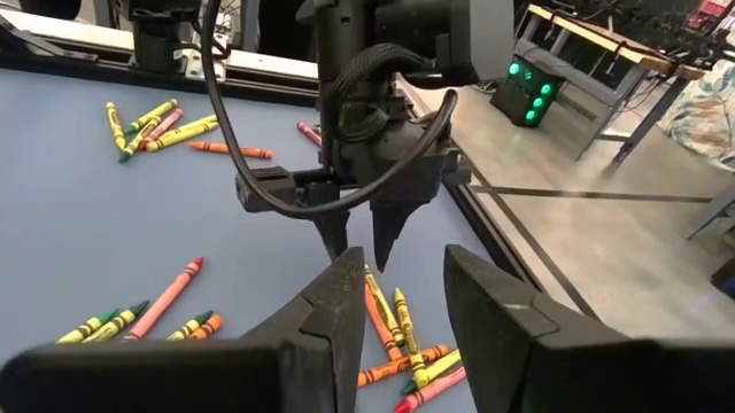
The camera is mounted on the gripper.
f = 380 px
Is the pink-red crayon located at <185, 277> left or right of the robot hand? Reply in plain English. Measured against the claw, the pink-red crayon located at <185, 277> lies left.
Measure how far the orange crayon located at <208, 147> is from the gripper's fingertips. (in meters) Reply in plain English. The Euclidean distance from the gripper fingertips to the orange crayon located at <208, 147> is 0.364 meters.
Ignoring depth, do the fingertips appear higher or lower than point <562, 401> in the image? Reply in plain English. In the image, the fingertips appear higher than point <562, 401>.
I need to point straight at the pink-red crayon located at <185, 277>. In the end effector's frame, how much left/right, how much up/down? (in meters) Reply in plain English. The in-plane displacement from the gripper axis to the pink-red crayon located at <185, 277> amounts to 0.147 meters left and 0.092 meters down.
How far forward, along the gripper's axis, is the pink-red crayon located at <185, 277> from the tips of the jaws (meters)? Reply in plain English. Along the tool axis, the pink-red crayon located at <185, 277> sits beyond the tool tip by 0.146 meters.
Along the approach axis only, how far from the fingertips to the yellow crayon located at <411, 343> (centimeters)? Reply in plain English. In the pointing direction, the distance still to close between the jaws and the yellow crayon located at <411, 343> is 13.2 centimeters.
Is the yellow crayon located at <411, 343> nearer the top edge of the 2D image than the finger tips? No.
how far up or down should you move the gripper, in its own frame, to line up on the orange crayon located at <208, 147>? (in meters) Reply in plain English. In the gripper's own frame, the vertical correction needed to align with the orange crayon located at <208, 147> is 0.029 meters down.
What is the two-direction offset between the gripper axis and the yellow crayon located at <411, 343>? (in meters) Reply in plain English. The sideways and vertical offset from the gripper's axis to the yellow crayon located at <411, 343> is 0.023 meters right and 0.141 meters down.
